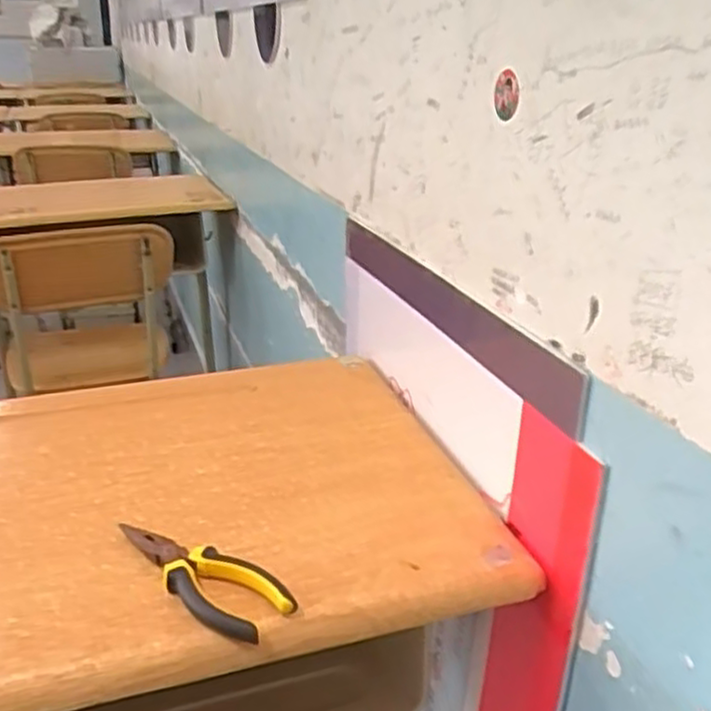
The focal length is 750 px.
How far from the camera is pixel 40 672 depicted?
1.500ft

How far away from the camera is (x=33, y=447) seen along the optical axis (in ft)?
2.30

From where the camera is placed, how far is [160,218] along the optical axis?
163.4 cm

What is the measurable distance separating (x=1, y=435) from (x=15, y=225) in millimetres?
894

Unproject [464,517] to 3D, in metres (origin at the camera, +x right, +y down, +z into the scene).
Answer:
(0.090, 0.134, 0.616)

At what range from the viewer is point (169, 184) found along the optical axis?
185.5 centimetres

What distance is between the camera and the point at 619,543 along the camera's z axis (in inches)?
19.61

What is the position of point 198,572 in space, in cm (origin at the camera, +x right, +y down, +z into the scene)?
(-11.2, 15.5, 53.4)

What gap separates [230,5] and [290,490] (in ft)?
3.98

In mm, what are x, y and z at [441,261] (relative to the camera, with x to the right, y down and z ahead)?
(83, -91, 722)

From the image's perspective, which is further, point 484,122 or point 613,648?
point 484,122

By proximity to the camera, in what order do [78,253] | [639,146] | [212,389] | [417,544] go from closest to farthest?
[639,146], [417,544], [212,389], [78,253]

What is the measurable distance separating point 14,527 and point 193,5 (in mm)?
2002

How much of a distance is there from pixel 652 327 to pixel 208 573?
0.34 metres

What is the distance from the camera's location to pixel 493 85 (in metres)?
0.59

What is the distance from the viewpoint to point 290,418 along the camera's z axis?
0.78m

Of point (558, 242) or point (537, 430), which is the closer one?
point (558, 242)

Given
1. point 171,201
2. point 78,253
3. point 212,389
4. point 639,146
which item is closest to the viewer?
point 639,146

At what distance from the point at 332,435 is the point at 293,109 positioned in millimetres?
606

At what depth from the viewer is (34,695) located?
446 millimetres

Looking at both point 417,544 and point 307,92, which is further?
point 307,92

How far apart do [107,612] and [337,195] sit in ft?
2.26

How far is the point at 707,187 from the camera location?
1.261ft
